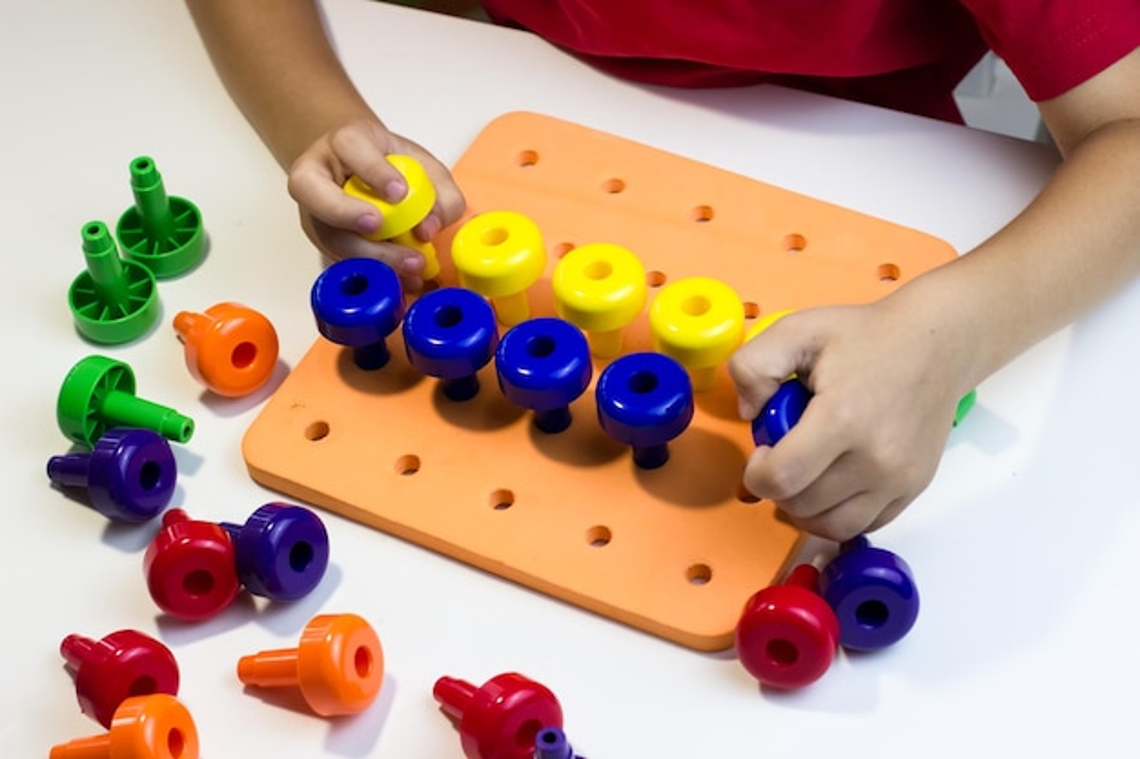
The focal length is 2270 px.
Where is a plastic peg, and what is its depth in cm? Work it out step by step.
Location: (325, 665)
Edges: (237, 672), (383, 661)
Span in pixels = sqrt((383 - 237)^2 + (672 - 661)^2) = 146 px
Real span ≈ 5.1 cm
Distance = focal length * real span / span in pixels = 2270 * 5.1 / 146 = 79.3 cm
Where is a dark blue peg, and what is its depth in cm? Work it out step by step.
Location: (121, 474)
Edges: (48, 470), (177, 477)
Span in pixels = sqrt((177 - 48)^2 + (477 - 470)^2) = 129 px
Real span ≈ 4.9 cm
Distance = focal length * real span / span in pixels = 2270 * 4.9 / 129 = 86.2 cm
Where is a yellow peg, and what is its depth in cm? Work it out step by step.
Location: (401, 208)
Edges: (388, 157), (432, 277)
Span in pixels = sqrt((432 - 388)^2 + (277 - 157)^2) = 128 px
Real span ≈ 5.2 cm
Distance = focal length * real span / span in pixels = 2270 * 5.2 / 128 = 92.2 cm
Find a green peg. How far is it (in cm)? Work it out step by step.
Location: (111, 404)
Edges: (61, 388), (193, 428)
Span in pixels = sqrt((193 - 61)^2 + (428 - 388)^2) = 138 px
Real span ≈ 5.4 cm
Distance = focal length * real span / span in pixels = 2270 * 5.4 / 138 = 88.8 cm
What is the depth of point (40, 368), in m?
0.93
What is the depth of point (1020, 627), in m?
0.82
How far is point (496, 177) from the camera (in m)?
0.99
